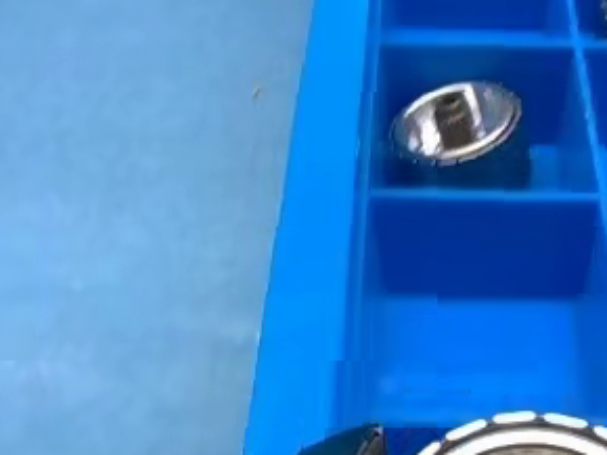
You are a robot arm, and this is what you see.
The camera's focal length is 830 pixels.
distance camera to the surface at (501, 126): 19.8 cm
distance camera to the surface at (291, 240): 14.8 cm
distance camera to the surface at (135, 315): 20.9 cm
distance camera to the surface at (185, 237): 22.6 cm
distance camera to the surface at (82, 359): 20.1 cm
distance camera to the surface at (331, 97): 17.4 cm
